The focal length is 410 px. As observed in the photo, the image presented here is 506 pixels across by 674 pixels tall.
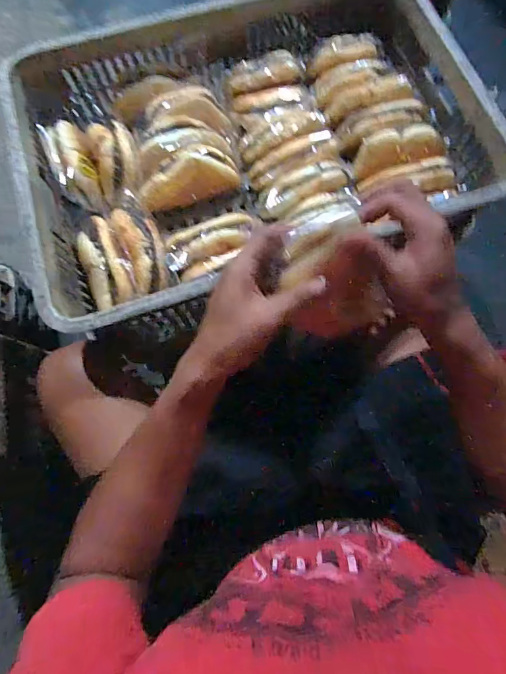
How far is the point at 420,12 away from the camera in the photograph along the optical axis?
0.54 meters

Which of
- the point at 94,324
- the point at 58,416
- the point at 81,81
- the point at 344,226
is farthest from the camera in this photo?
the point at 81,81

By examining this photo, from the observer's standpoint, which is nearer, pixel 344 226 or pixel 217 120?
pixel 344 226

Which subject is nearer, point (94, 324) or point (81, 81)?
point (94, 324)

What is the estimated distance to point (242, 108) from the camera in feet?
1.96

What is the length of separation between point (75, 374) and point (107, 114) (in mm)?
403

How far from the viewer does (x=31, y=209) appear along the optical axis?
483mm

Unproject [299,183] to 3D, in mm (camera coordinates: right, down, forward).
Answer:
(65, -215, 546)

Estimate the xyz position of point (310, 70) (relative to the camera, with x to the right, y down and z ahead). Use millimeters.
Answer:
(95, -443, 626)

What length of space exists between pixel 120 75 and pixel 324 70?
0.32 meters

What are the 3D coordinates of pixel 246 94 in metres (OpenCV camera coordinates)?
(-0.010, -0.379, 0.595)

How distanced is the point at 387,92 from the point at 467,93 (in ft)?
0.36

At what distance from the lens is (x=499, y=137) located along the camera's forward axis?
1.632ft

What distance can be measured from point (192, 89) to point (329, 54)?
0.739 ft

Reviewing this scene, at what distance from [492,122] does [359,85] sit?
190mm

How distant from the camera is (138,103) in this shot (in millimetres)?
590

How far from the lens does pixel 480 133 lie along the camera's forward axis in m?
0.53

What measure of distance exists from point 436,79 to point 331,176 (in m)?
0.24

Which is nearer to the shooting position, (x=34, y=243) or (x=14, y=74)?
(x=34, y=243)

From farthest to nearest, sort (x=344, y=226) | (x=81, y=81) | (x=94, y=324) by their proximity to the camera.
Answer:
1. (x=81, y=81)
2. (x=94, y=324)
3. (x=344, y=226)

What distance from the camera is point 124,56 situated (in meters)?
0.57

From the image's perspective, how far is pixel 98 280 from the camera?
1.765 feet

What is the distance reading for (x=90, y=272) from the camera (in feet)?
1.79
